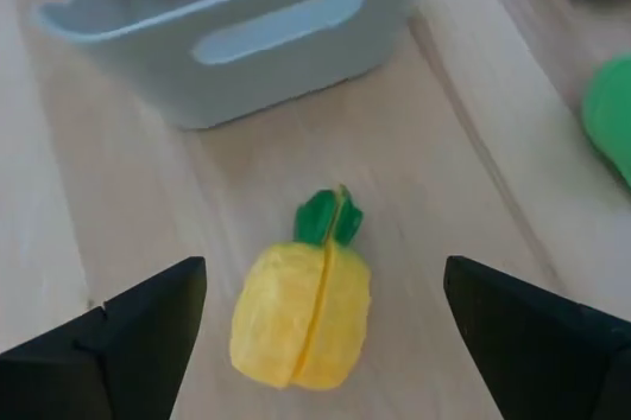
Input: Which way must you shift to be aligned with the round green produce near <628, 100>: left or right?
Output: That's right.
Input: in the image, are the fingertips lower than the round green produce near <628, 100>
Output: Yes.
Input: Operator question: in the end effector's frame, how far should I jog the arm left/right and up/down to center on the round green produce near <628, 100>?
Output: Move the gripper 0.116 metres right and 0.045 metres up.
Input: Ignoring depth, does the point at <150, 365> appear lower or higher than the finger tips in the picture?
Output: In the picture, the point at <150, 365> appears lower than the finger tips.
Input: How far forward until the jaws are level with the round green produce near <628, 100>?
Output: Around 0.054 metres forward.
